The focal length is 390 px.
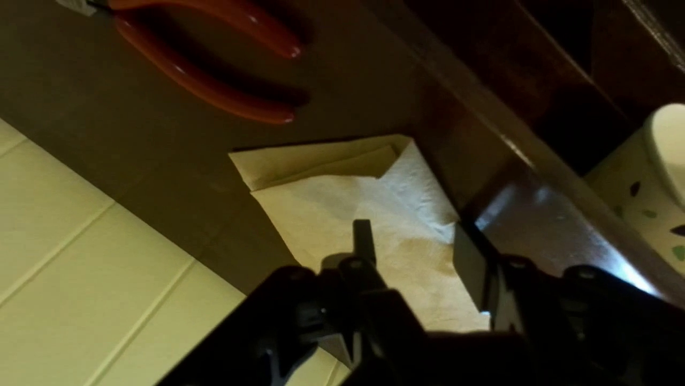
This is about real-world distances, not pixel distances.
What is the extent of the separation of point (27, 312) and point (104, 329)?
50 millimetres

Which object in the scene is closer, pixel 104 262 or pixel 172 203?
pixel 172 203

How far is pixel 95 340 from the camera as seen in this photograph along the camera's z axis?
0.288 meters

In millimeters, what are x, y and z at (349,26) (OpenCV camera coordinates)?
(2, -55, 129)

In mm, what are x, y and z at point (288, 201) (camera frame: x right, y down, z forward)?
(-29, 3, 203)

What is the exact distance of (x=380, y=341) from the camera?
85mm

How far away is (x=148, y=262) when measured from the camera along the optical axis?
32.2 centimetres

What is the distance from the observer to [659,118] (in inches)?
7.52

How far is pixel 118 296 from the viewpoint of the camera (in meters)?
0.305

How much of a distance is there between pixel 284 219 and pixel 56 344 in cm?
20.2

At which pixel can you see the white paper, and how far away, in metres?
[326, 220], 0.201 metres

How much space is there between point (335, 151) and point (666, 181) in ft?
0.477

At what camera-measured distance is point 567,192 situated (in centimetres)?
13.7

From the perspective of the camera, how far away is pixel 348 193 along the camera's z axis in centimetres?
17.8

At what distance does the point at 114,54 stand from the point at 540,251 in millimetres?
214

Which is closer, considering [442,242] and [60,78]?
[442,242]

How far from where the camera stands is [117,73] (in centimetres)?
20.0

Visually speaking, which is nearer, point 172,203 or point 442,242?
point 442,242
